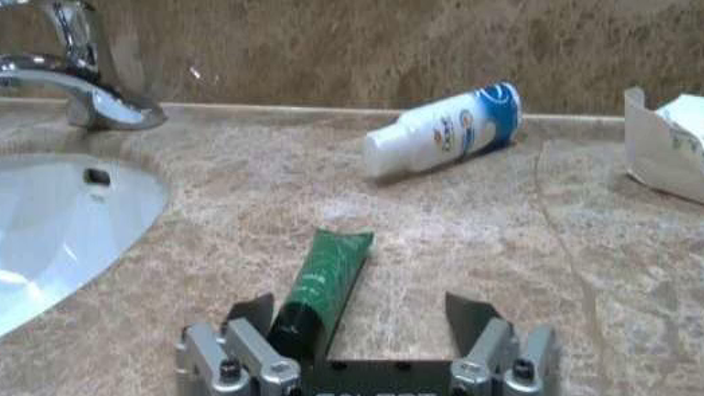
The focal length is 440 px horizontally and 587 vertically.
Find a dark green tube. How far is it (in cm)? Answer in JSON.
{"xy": [323, 277], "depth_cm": 21.8}
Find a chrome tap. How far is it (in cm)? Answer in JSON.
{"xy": [65, 81], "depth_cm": 49.3}
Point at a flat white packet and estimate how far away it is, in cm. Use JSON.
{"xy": [703, 153], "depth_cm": 26.3}
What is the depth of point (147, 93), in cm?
61.1
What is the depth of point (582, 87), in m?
0.403
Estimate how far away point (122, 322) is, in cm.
23.8
